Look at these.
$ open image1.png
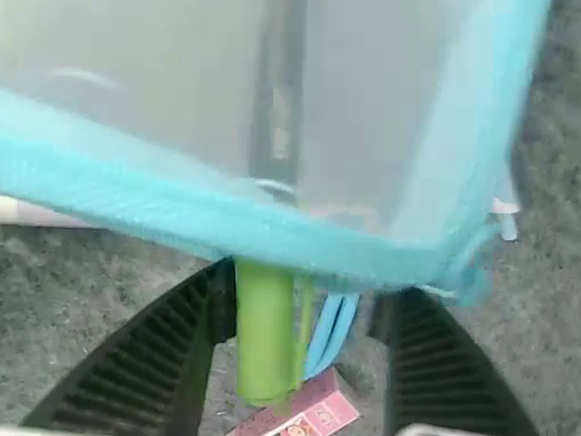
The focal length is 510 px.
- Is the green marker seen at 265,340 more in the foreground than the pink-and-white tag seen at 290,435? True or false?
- true
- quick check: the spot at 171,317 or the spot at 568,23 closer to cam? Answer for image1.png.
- the spot at 171,317
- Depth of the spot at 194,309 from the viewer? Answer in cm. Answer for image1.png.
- 11.1 centimetres
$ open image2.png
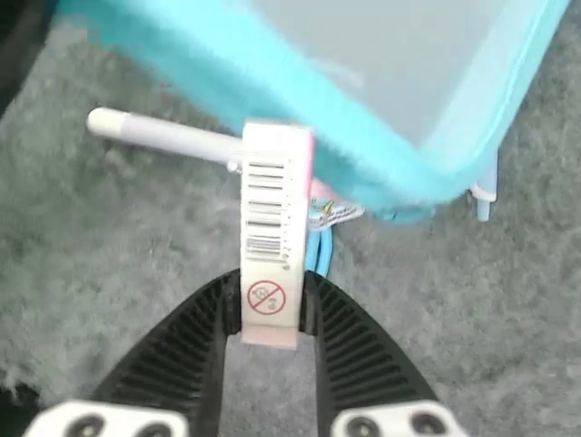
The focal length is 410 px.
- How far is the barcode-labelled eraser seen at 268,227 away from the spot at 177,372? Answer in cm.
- 3.9 centimetres
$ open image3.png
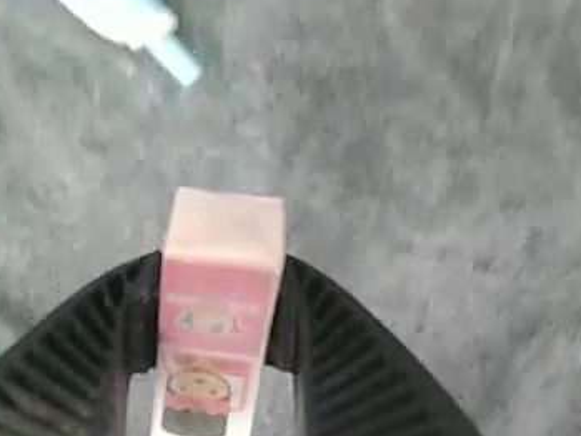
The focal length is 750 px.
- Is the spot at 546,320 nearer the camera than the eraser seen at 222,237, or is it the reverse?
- the eraser seen at 222,237
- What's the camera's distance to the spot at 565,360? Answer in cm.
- 18.1 centimetres
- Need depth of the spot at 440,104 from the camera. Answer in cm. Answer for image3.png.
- 16.2 centimetres
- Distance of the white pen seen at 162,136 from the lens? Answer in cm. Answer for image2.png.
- 18.2 centimetres
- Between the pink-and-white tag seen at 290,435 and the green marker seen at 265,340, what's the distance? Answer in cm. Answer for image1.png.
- 9.7 centimetres
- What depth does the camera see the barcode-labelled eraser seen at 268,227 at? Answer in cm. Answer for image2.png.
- 10.4 centimetres
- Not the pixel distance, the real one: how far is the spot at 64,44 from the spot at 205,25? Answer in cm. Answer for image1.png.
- 4.6 centimetres
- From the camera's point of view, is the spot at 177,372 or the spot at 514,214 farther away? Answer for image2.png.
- the spot at 514,214
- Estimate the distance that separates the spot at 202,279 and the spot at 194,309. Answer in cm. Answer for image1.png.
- 1.1 centimetres
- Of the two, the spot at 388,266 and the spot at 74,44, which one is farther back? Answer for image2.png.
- the spot at 388,266
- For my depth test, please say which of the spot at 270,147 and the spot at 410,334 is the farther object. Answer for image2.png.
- the spot at 410,334
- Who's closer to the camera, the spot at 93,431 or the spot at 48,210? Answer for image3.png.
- the spot at 93,431
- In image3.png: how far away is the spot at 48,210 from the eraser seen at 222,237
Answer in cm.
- 6.6 centimetres
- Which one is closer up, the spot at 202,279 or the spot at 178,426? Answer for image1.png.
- the spot at 178,426
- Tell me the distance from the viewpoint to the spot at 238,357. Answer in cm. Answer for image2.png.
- 23.3 centimetres
